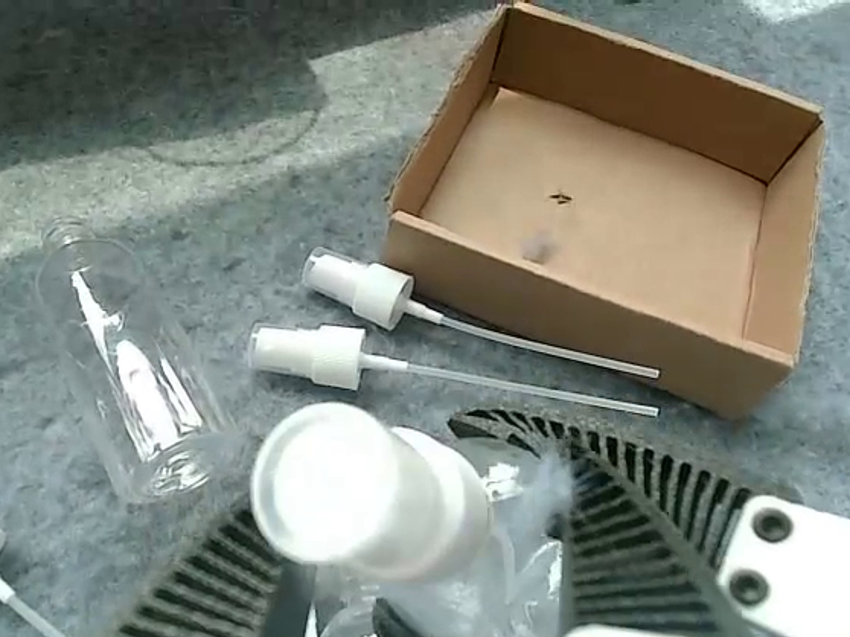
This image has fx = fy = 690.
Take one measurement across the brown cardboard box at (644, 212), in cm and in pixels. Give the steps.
Actual size: about 15.6 cm
Opposite edges: (427, 129), (810, 276)
Size in the image = sqrt((810 - 427)^2 + (276 - 129)^2) = 410 px
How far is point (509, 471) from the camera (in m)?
0.13
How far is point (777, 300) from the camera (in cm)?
26.8
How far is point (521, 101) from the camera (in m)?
0.34
